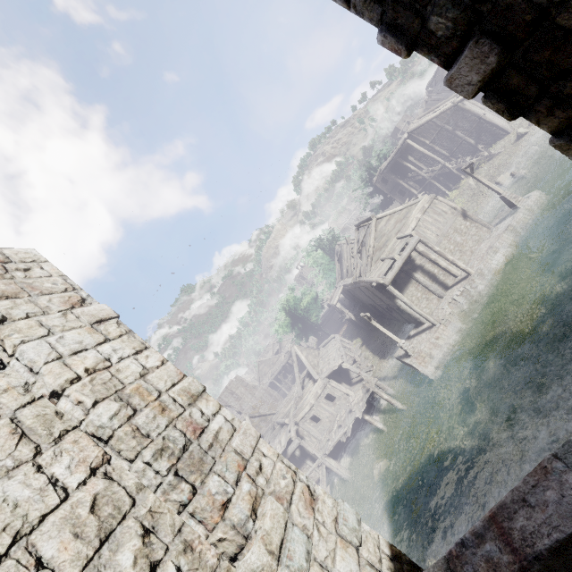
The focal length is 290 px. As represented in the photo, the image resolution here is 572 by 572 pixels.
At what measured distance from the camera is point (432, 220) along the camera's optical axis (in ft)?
79.0

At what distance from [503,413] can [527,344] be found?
380 centimetres

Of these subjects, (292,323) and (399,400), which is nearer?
(399,400)

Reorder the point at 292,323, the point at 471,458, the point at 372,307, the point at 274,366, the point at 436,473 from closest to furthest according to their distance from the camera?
1. the point at 471,458
2. the point at 436,473
3. the point at 372,307
4. the point at 292,323
5. the point at 274,366

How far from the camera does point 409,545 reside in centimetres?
1340

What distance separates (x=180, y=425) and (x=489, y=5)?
4.79 meters

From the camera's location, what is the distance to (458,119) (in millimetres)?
32500

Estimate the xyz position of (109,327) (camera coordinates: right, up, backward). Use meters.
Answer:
(-2.40, -0.56, -3.88)

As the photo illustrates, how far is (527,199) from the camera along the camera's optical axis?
21094 millimetres

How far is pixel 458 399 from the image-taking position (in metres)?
16.6

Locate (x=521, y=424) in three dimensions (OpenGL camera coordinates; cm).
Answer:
(986, -578, -1197)

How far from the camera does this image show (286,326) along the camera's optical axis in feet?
149

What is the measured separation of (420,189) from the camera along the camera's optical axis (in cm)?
3703

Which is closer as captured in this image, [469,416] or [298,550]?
[298,550]

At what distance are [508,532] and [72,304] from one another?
505cm

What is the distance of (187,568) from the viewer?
2.49 m

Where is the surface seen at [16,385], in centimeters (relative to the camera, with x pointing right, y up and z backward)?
(-268, -99, -284)

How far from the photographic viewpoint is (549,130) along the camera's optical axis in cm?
283

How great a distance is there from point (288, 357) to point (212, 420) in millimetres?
49196

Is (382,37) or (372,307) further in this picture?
(372,307)

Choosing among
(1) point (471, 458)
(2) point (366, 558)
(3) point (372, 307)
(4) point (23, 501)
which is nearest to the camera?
(4) point (23, 501)

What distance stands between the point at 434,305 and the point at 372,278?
5732 millimetres

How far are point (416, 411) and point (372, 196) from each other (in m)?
36.4
